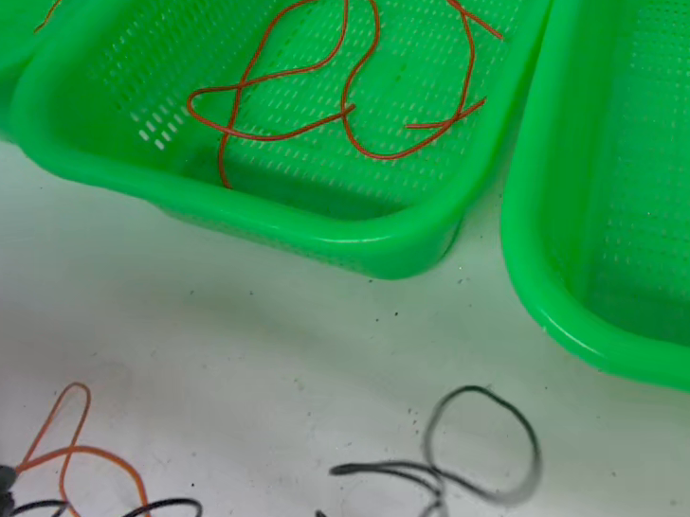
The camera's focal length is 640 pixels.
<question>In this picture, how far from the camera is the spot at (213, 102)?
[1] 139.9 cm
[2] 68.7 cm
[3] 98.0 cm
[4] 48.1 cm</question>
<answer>4</answer>
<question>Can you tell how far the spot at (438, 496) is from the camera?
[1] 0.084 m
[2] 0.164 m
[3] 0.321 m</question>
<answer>3</answer>
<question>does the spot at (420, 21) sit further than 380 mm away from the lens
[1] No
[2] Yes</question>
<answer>2</answer>
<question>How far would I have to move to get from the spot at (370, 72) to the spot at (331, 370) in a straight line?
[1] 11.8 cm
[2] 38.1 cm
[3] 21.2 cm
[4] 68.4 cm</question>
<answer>3</answer>
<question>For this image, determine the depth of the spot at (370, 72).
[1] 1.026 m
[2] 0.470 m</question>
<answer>2</answer>
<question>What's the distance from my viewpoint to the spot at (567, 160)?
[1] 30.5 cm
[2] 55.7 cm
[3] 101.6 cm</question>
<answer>1</answer>
